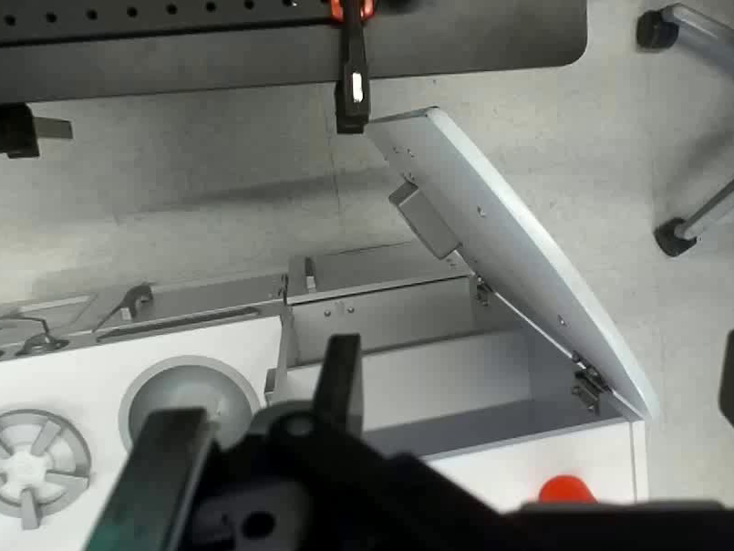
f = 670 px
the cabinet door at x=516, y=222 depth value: 15.8 inches
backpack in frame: No
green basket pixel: Not in the image
